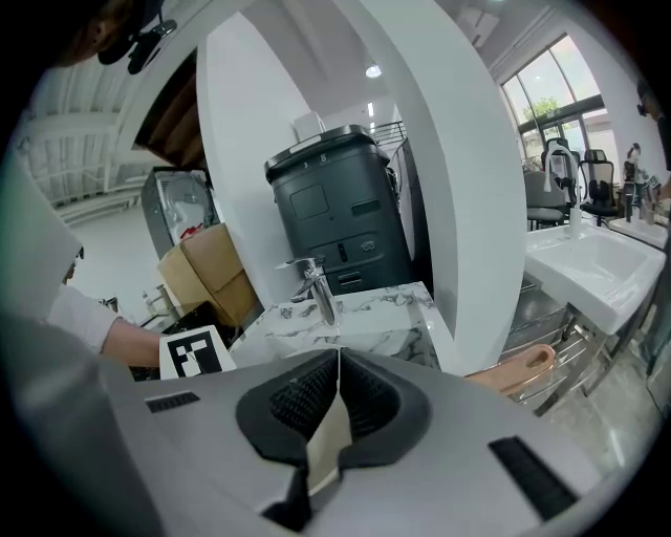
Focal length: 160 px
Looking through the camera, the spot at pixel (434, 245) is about 0.496 metres away.
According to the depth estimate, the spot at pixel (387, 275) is 0.712 metres from the camera.
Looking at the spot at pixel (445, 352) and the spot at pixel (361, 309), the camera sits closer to the spot at pixel (445, 352).
